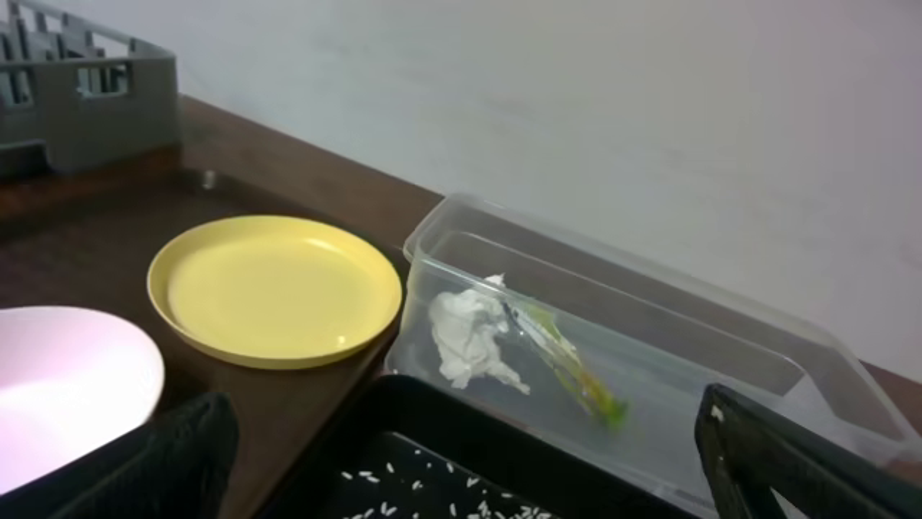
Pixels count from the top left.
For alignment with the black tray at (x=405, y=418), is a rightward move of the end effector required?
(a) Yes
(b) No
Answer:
b
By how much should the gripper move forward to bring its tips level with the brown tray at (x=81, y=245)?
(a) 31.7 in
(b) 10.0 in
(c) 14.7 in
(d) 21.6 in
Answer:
b
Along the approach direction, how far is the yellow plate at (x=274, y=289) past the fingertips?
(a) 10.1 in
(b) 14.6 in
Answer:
a
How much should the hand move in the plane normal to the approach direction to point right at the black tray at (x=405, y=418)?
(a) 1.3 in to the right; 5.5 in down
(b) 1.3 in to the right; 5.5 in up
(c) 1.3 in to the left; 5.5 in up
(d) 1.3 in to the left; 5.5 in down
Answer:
d
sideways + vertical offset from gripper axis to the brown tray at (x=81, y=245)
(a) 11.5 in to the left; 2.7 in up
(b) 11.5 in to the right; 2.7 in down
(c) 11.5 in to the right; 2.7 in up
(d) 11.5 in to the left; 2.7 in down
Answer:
d
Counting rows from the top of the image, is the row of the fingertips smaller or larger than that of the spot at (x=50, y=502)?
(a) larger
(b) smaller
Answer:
b
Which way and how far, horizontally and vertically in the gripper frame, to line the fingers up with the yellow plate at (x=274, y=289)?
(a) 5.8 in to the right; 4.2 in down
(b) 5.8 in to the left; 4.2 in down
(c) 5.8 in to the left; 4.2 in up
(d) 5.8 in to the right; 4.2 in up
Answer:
b
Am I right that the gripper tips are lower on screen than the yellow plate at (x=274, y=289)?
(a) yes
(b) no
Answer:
a
